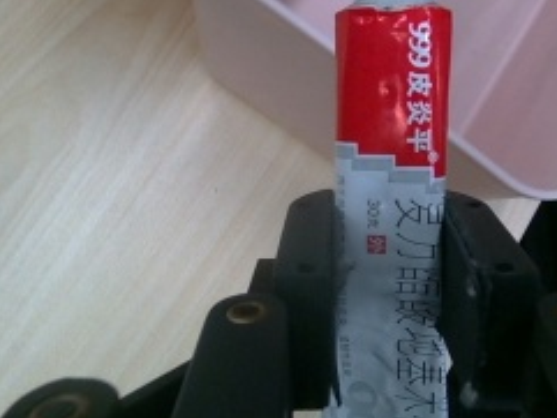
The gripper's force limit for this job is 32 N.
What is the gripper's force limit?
The gripper's force limit is 32 N.
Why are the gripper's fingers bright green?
The gripper's fingers are actually black, not green.
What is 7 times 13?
7 times 13 is 91.
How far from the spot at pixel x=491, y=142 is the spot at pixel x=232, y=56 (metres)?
Approx. 0.143m
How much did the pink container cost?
Can't tell from the photo
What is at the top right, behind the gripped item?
A pink plastic bin
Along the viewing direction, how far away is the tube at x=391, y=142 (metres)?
Approx. 0.091m
